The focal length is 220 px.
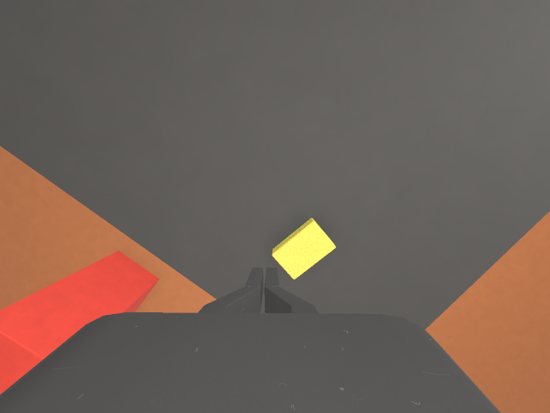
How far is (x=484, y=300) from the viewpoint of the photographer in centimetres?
146.5

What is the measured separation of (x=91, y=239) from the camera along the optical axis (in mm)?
1470

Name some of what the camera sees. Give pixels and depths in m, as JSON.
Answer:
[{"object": "sponge", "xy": [302, 248], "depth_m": 0.418}]

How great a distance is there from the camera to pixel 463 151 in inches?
16.31

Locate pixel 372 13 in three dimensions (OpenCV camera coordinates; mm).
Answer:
(172, -339, 379)

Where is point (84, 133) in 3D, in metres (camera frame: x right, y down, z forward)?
(-0.379, -0.145, 0.429)

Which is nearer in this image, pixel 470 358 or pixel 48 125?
pixel 48 125

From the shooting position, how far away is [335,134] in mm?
416

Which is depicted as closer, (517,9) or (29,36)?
(517,9)

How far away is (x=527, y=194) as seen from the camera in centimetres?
42.5

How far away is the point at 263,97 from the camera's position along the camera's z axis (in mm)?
408

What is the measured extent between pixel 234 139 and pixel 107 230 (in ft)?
4.921

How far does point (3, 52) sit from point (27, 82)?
64 mm

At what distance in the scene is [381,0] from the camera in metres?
0.375

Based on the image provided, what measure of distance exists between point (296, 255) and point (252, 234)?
10.4 cm

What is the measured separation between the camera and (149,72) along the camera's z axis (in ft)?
1.333

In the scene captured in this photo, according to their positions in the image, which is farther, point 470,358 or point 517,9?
point 470,358

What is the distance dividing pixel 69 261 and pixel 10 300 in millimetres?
578
